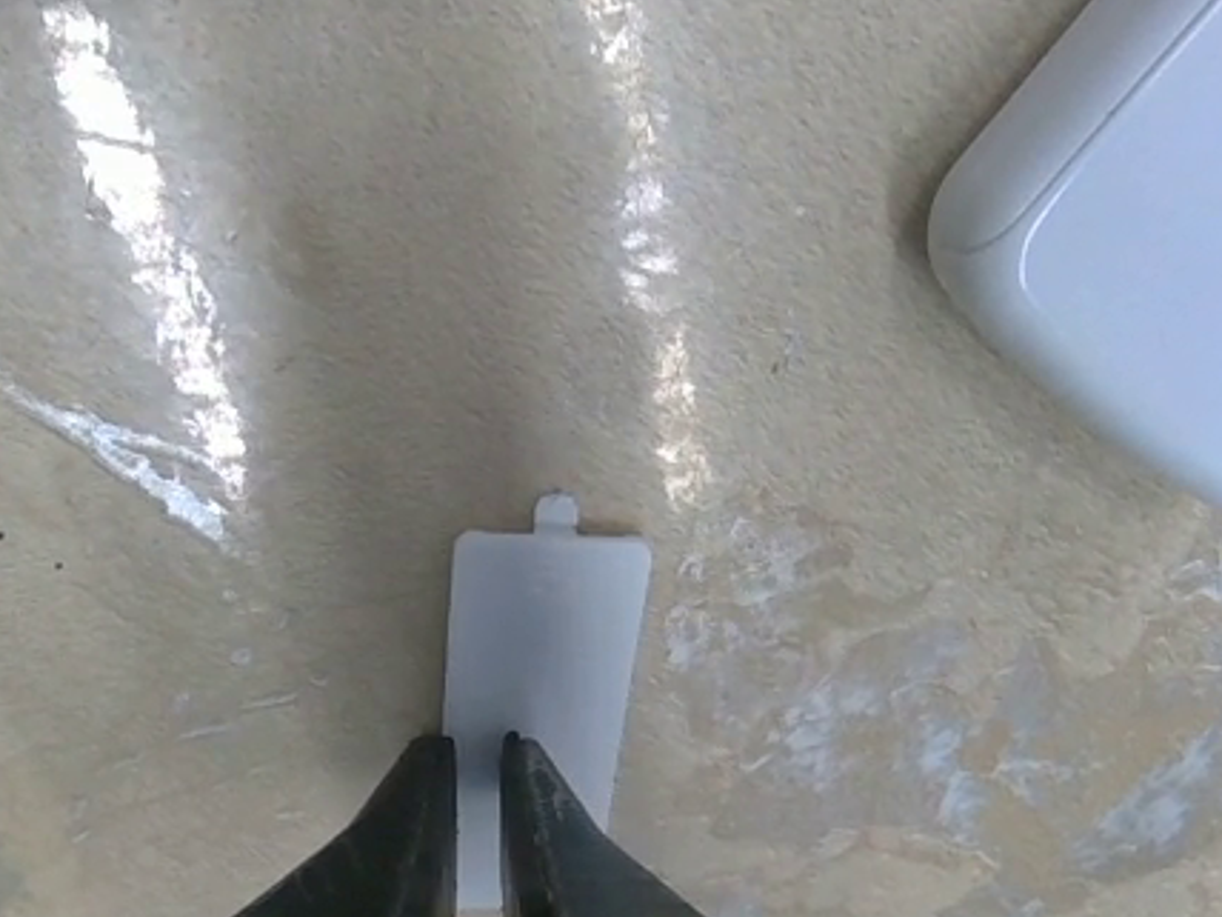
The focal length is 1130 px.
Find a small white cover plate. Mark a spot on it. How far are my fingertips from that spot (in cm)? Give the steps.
Where the fingertips would meet: pixel (477, 758), depth ≈ 14.9 cm
Small white cover plate: pixel (543, 621), depth ≈ 14.0 cm
Ahead = object depth - fingertip depth = 14.0 - 14.9 = -0.9 cm
Right of the fingertips ≈ 0.8 cm
Down from the fingertips ≈ -1.8 cm
Distance = √(ahead² + right² + down²) = √((-0.9)² + 0.8² + (-1.8)²) = 2.2 cm
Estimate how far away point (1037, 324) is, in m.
0.107
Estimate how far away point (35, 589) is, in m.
0.135
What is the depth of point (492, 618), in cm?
14.0
